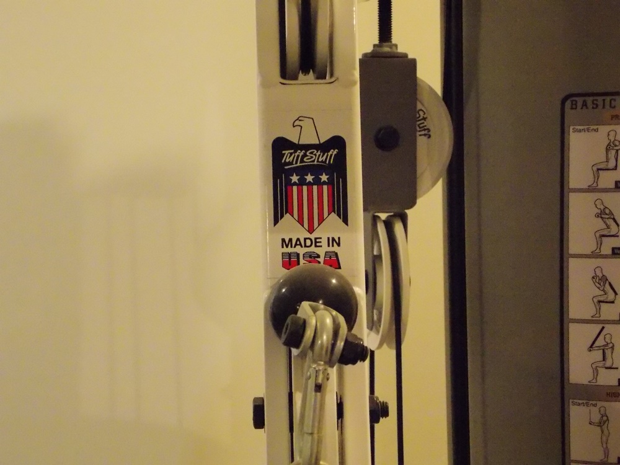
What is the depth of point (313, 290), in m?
0.560
